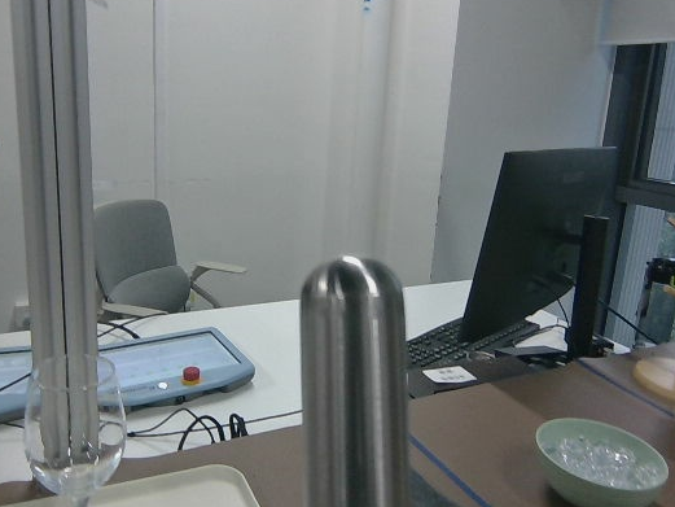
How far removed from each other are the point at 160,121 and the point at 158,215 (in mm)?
559

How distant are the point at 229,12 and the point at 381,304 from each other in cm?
270.0

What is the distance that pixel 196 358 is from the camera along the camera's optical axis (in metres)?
1.130

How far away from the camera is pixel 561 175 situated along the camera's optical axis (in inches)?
42.38

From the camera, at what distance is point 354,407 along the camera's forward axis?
120 millimetres

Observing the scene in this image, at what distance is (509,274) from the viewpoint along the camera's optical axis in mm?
1033

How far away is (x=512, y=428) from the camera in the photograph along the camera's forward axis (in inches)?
32.21

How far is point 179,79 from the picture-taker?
2543mm

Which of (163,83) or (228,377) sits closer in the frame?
(228,377)

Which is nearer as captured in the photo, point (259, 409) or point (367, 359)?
point (367, 359)

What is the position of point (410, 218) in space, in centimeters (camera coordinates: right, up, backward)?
(30.7, 14.9, -256.9)

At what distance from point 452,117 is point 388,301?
2.352 m

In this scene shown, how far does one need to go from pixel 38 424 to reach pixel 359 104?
95.63 inches

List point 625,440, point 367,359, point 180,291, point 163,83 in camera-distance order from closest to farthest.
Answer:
point 367,359 → point 625,440 → point 180,291 → point 163,83

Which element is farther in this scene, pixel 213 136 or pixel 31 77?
pixel 213 136

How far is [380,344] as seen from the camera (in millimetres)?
123

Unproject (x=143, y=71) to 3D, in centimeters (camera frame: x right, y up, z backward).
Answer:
(-80.9, 75.5, -246.9)

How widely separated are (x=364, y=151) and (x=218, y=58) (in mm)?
763

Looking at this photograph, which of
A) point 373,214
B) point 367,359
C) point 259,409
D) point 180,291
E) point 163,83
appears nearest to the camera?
point 367,359

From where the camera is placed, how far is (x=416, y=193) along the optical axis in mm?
2529

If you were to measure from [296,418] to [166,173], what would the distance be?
1858mm

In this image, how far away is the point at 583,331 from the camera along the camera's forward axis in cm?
113.0

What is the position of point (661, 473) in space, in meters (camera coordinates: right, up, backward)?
(0.340, -0.231, -0.648)
